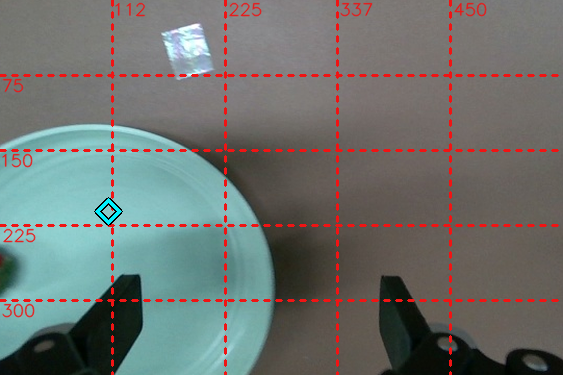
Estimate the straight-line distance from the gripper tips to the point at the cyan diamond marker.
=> 0.128 m
